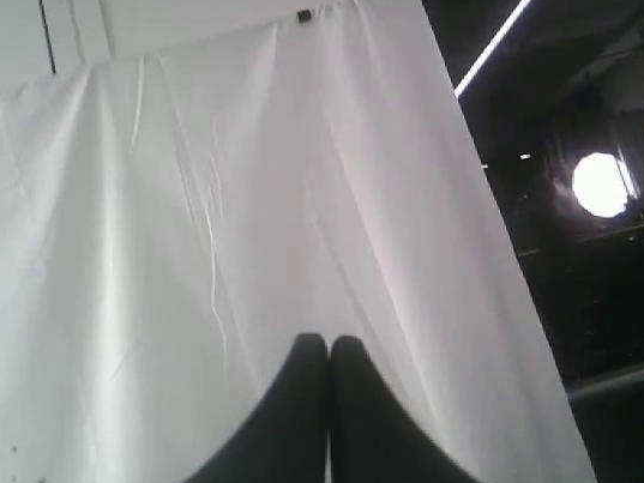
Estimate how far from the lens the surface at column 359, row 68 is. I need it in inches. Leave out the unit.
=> 38.4
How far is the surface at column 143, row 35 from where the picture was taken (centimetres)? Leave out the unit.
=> 107.0
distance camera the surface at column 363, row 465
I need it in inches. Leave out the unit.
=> 3.0
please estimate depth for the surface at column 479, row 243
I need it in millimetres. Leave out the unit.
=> 933
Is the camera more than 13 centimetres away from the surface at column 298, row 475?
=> No.
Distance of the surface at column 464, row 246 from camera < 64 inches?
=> Yes.
